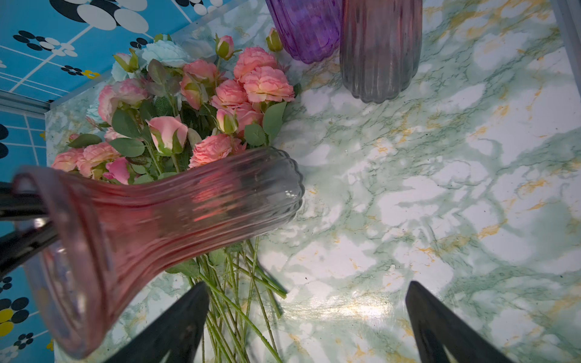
lateral move to align with the pale blue flower at [162, 52] (meters): left 0.208
the pale blue flower at [162, 52] distance from lens (meters): 0.298
tool-frame up/down offset to the pale blue flower at [162, 52] (meters): up 0.109
